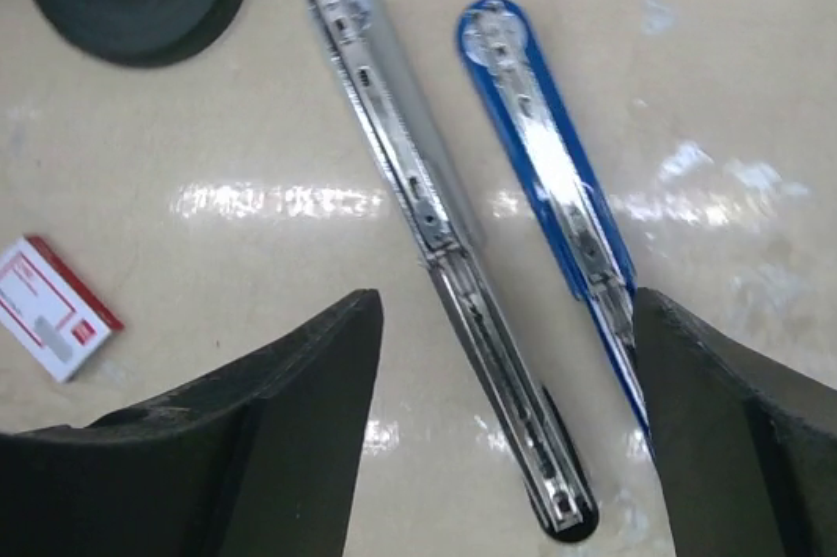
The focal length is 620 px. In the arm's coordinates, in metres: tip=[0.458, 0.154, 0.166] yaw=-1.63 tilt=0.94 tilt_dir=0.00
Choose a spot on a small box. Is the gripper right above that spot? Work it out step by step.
Small box: at (47, 306)
Going straight down, the gripper lands at: (534, 284)
Error right in the image ≈ -0.244 m
Error up in the image ≈ -0.012 m
Image right, in the arm's axes = (cos(yaw), sin(yaw)) = (cos(-1.63), sin(-1.63)) = (-0.059, -0.998)
Image up, in the arm's axes = (-sin(yaw), cos(yaw)) = (0.998, -0.059)
Move = error right * image right + error up * image up = -0.244 * (-0.059, -0.998) + (-0.012) * (0.998, -0.059) = (0.002, 0.244) m
Goal = tip + move = (0.458, 0.154) + (0.002, 0.244) = (0.460, 0.398) m
Length of the move = sqrt(0.002^2 + 0.244^2) = 0.244 m
Lined up (within 0.02 m)? 0.244 >= 0.02, so no
